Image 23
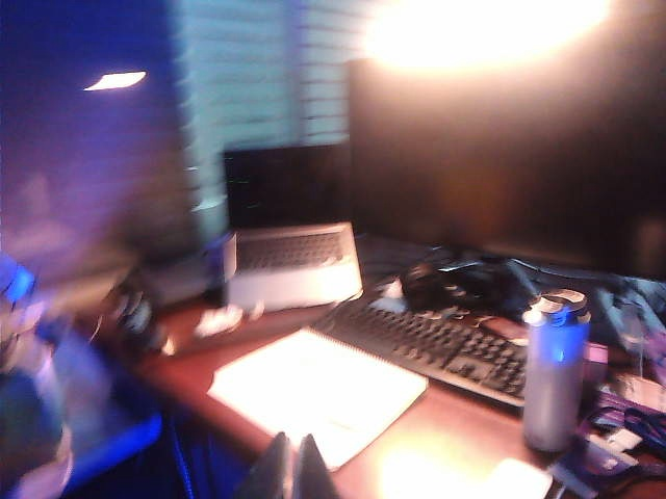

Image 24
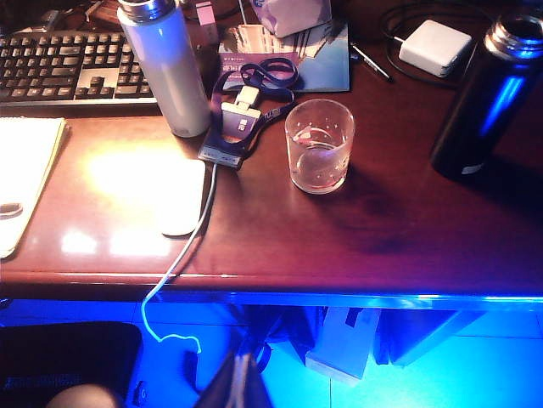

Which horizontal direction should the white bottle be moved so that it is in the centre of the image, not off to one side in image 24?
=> right
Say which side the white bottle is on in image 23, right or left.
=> right
